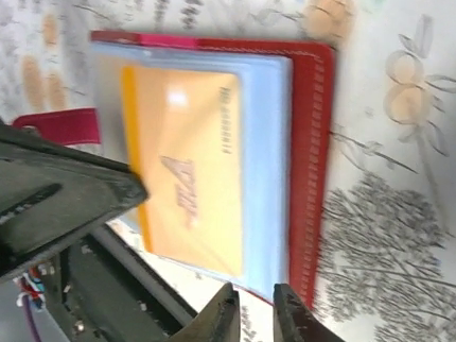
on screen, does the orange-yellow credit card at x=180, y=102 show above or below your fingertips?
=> The orange-yellow credit card at x=180, y=102 appears above the fingertips in the picture.
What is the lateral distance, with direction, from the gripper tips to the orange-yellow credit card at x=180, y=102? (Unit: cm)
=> 2.9 centimeters to the left, approximately.
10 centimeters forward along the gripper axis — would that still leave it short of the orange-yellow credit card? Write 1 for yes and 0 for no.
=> 0
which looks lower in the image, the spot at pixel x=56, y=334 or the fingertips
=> In the image, the spot at pixel x=56, y=334 appears lower than the fingertips.
